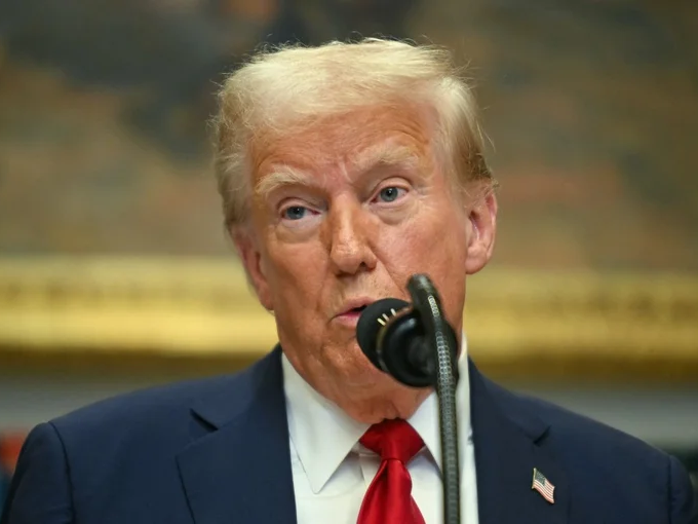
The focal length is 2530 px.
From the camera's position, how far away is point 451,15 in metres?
10.2

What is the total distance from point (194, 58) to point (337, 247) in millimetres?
4496

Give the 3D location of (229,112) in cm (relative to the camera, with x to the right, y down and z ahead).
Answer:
(-30, -37, 633)

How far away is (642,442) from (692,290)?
3.61 m

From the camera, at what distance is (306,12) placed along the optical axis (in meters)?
10.0

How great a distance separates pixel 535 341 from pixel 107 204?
5.73 feet

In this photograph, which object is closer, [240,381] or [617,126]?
[240,381]

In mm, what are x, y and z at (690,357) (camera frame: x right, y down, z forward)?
(1347, 375, 9970)

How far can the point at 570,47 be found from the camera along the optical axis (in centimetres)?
1031

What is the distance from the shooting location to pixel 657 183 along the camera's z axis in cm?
1041

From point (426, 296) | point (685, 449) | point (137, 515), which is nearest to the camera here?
point (426, 296)

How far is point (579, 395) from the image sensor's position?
10.0m

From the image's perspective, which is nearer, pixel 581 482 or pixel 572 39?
pixel 581 482

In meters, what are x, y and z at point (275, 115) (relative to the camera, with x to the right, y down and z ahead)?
(-0.17, -0.35, 5.96)

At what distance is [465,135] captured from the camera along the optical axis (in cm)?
623

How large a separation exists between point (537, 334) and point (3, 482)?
216 centimetres

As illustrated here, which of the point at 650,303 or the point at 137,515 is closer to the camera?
the point at 137,515

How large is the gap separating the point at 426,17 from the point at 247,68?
13.1 ft

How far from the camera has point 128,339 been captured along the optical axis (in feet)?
30.9

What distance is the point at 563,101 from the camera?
33.8ft

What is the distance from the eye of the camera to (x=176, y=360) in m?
9.52

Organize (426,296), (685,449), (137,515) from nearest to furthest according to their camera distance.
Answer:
(426,296), (137,515), (685,449)

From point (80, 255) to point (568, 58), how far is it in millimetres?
2187
